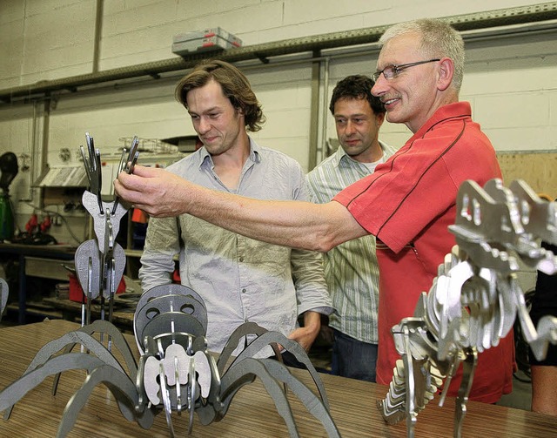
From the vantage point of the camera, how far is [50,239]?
4.24 meters

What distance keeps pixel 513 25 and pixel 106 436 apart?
9.27ft

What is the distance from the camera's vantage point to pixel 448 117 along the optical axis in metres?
1.06

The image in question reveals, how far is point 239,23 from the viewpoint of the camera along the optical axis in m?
3.70

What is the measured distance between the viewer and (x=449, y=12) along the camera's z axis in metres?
2.83

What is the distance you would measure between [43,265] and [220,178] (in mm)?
2889

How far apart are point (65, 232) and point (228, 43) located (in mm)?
2473

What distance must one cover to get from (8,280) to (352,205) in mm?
4285

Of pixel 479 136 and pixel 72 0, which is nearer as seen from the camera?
pixel 479 136

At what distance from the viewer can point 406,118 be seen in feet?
3.80

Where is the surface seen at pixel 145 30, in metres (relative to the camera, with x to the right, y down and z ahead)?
(-1.16, -1.64, 4.20)

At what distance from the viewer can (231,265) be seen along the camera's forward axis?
1.42m

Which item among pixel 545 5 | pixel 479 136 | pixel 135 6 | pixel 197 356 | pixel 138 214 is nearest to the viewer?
pixel 197 356

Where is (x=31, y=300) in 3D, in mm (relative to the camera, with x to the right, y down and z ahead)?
(-2169, 719, 4230)

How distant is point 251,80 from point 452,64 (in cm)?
268

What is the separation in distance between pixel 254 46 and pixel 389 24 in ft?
3.10

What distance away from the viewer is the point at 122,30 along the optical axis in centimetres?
437

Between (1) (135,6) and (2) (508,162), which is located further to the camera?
(1) (135,6)

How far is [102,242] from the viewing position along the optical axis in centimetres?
103

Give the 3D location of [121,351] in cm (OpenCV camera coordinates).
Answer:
(-30, 26, 93)

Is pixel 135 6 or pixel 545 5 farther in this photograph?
pixel 135 6

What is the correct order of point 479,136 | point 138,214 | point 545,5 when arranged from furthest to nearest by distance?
point 138,214 > point 545,5 > point 479,136

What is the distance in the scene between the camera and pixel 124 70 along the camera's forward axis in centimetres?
409
